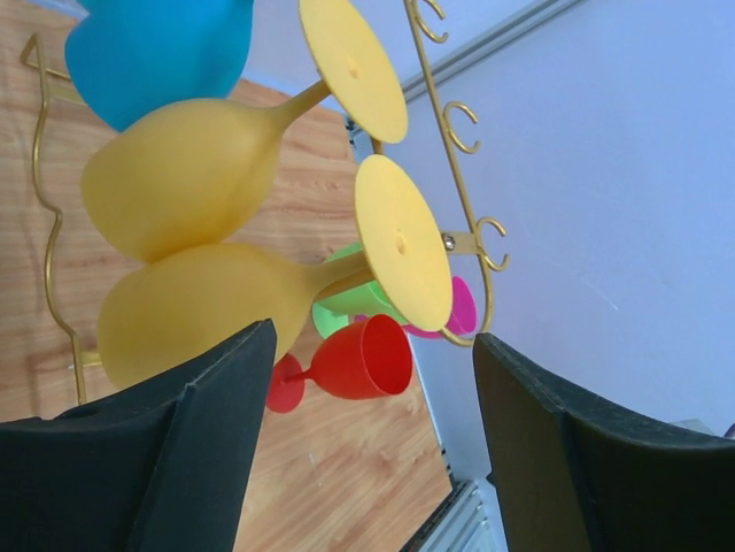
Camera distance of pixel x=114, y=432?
0.058 meters

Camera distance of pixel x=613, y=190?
0.668 meters

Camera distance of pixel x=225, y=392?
0.101 meters

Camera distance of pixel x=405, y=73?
0.781 meters

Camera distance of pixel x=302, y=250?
0.643 meters

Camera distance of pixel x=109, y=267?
0.417 meters

